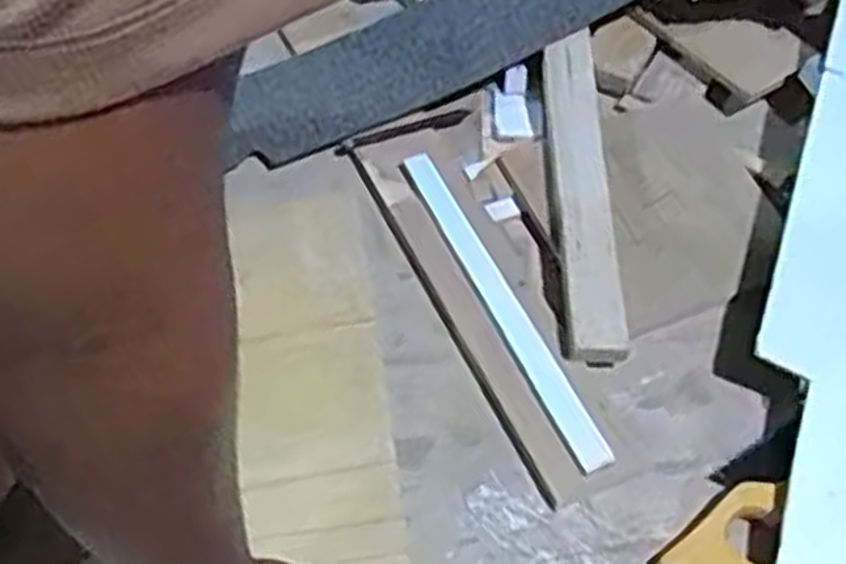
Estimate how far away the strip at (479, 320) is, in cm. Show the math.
Edge pixels: (390, 142), (588, 489)
True size: about 26.1 cm
Apparent size = sqrt((588 - 390)^2 + (489 - 142)^2) = 400 px
Focal length: about 1010 px
Distance from the camera = focal length * true size / apparent size = 1010 * 26.1 / 400 = 65.9 cm
